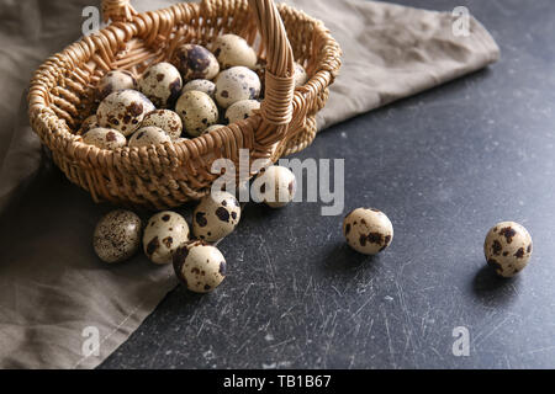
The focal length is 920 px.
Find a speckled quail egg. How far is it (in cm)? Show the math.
Position in the image: (507, 248)
Edges: (506, 277), (509, 222)
Apparent size = √((509 − 506)² + (277 − 222)²) = 55 px
True size ≈ 3.1 cm
Distance from the camera = focal length × true size ÷ apparent size = 920 × 3.1 ÷ 55 = 51.9 cm
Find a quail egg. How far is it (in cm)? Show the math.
Position in the image: (123, 111)
Edges: (98, 118), (152, 104)
Apparent size = √((152 − 98)² + (118 − 104)²) = 56 px
True size ≈ 3.2 cm
Distance from the camera = focal length × true size ÷ apparent size = 920 × 3.2 ÷ 56 = 52.6 cm
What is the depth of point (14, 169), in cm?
54.6
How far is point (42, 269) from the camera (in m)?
0.514
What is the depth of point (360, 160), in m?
0.595
